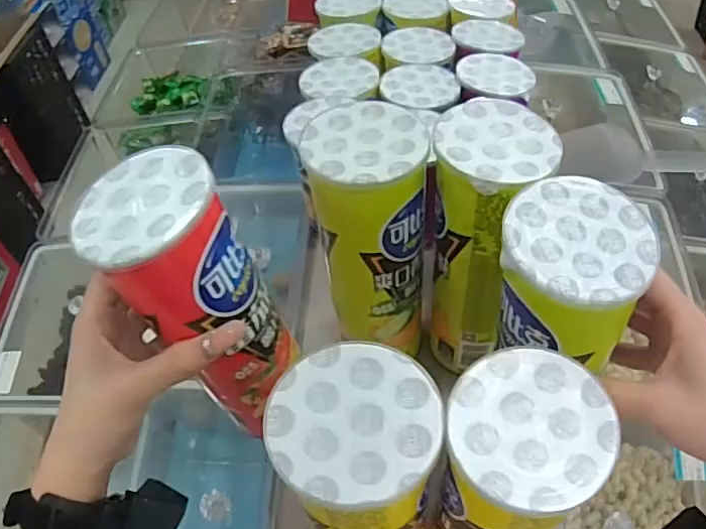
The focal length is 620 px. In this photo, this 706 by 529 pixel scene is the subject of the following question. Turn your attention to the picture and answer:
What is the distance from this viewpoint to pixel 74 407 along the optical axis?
11.72 inches

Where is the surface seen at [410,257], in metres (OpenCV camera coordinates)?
(0.035, -0.005, 0.386)

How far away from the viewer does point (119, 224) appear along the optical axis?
265mm

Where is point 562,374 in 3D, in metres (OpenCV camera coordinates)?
(0.087, 0.042, 0.244)

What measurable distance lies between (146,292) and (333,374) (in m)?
0.101

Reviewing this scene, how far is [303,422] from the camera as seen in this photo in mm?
240

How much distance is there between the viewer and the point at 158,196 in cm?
27.0

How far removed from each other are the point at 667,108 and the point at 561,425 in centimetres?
122.7

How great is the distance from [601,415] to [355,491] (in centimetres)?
10.5

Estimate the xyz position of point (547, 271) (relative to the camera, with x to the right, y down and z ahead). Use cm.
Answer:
(8.1, 0.0, 25.2)

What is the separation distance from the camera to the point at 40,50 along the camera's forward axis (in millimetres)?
1954

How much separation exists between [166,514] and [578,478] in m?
0.231

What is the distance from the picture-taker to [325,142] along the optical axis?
0.343m

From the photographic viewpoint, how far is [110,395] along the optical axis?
0.296m

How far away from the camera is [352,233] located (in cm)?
36.4

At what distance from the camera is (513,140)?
1.101ft
